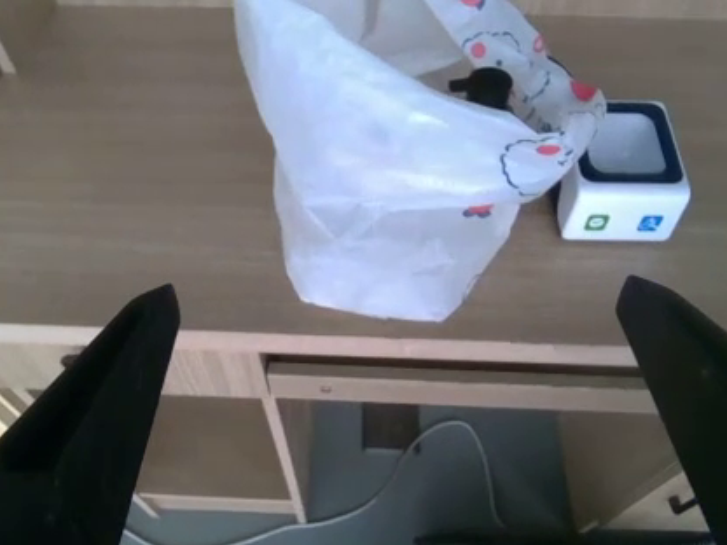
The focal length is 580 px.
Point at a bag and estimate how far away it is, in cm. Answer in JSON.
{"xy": [378, 158], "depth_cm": 34.3}
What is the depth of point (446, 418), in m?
1.161
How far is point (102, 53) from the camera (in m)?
0.652
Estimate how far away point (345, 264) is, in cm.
39.5
